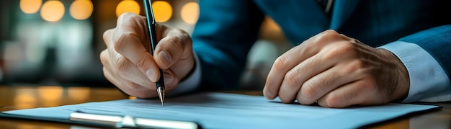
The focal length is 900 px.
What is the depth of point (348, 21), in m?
1.183
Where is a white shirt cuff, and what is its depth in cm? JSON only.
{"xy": [190, 79], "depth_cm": 106.8}
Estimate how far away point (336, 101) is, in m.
0.849
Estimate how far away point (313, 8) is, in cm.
121.4
